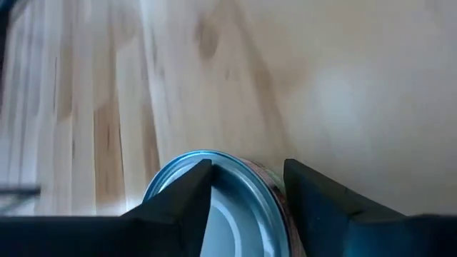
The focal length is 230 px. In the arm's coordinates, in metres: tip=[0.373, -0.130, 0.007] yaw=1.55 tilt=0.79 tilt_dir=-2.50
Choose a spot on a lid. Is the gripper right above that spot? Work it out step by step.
Lid: at (228, 214)
Going straight down, the gripper lands at: (251, 170)
Error right in the image ≈ -0.006 m
Error up in the image ≈ -0.019 m
Image right, in the arm's axes = (cos(yaw), sin(yaw)) = (cos(1.55), sin(1.55)) = (0.021, 1.000)
Image up, in the arm's axes = (-sin(yaw), cos(yaw)) = (-1.000, 0.021)
Move = error right · image right + error up · image up = -0.006 · (0.021, 1.000) + (-0.019) · (-1.000, 0.021) = (0.019, -0.006) m
Goal = tip + move = (0.373, -0.130) + (0.019, -0.006) = (0.392, -0.136) m
Distance to move = √(0.019² + (-0.006)²) = 0.01992 m
Lined up (within 0.02 m)? 0.01992 < 0.02, so yes
